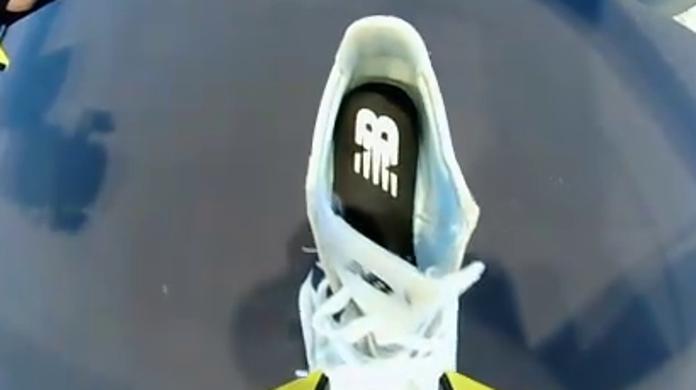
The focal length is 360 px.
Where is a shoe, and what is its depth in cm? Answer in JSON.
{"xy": [391, 207], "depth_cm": 23.3}
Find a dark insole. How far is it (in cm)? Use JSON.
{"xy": [376, 136], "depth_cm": 23.2}
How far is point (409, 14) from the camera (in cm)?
29.3
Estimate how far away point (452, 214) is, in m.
0.177
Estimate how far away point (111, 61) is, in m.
0.281
